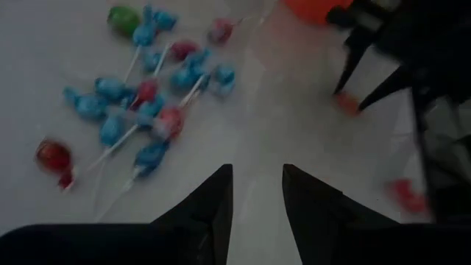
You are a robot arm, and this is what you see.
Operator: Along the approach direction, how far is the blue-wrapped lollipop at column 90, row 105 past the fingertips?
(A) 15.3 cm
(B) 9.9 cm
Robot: (B) 9.9 cm
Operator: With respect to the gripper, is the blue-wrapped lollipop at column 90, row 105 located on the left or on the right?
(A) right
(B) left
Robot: (B) left
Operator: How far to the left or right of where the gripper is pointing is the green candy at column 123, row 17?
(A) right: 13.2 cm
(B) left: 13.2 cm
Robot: (B) left: 13.2 cm
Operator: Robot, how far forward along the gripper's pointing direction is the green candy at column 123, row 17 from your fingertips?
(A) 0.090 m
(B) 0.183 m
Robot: (B) 0.183 m
